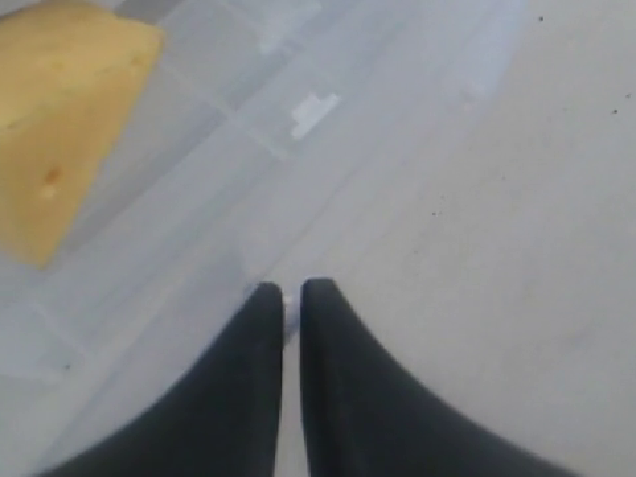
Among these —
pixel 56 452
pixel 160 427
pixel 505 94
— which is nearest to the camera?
pixel 160 427

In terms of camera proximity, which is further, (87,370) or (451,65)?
(451,65)

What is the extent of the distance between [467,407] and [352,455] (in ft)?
0.78

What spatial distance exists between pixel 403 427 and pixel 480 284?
0.793ft

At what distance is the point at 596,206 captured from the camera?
310 mm

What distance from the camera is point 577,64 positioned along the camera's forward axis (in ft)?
1.09

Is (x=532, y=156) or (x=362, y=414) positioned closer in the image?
(x=362, y=414)

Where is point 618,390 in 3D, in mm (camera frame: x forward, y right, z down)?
(286, 125, 63)

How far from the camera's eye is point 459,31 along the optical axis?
35.3 centimetres

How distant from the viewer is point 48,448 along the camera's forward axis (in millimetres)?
296

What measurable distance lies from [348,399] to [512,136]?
272mm

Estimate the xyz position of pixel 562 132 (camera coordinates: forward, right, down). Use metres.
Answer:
(0.322, 0.119, -0.052)

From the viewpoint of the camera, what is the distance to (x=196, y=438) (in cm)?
7.0

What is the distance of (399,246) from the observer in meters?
0.32

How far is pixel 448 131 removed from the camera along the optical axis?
1.102ft

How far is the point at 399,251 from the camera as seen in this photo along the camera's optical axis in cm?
31.7

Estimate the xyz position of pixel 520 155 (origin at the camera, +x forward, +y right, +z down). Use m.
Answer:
(0.322, 0.099, -0.041)

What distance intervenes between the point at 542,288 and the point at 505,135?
3.07 inches

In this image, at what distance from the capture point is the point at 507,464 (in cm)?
6.4

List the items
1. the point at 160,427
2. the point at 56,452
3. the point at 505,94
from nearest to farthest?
the point at 160,427 < the point at 56,452 < the point at 505,94

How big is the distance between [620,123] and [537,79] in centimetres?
4.4

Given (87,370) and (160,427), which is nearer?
(160,427)

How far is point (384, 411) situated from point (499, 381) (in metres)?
0.23
